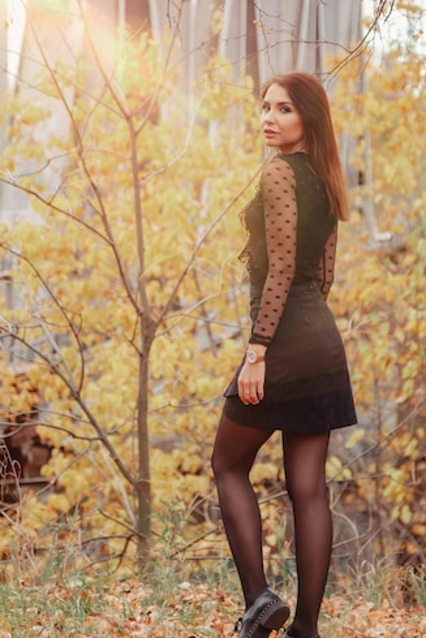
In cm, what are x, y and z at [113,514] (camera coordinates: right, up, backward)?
(-105, -208, -1089)

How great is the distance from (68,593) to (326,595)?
1946 mm

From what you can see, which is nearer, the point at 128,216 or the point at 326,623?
the point at 326,623

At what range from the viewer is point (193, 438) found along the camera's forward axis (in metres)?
11.2

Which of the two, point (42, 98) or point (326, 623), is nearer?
point (326, 623)

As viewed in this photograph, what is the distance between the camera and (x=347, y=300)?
13.4 metres

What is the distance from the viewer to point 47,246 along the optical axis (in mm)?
11026

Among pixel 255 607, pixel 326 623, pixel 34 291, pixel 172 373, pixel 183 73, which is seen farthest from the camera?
pixel 183 73

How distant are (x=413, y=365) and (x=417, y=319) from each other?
2.71 feet

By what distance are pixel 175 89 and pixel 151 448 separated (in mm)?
5184

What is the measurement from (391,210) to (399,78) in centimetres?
628

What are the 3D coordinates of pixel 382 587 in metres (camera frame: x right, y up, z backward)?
(0.87, -1.39, -5.31)

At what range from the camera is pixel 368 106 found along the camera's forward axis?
14331mm

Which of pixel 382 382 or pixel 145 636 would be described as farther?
pixel 382 382

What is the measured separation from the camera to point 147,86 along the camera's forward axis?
1338 centimetres

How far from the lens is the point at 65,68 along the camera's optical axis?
988 centimetres

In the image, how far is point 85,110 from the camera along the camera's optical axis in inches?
433

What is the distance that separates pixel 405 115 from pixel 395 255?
605 centimetres

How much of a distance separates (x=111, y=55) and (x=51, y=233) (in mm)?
4142

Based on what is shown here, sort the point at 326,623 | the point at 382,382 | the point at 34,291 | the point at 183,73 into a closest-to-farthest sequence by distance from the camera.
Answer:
1. the point at 326,623
2. the point at 34,291
3. the point at 382,382
4. the point at 183,73

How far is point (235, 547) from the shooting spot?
3.51 meters

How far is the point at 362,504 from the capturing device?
46.3ft

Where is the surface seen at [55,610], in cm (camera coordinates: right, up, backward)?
(-63, -116, -411)
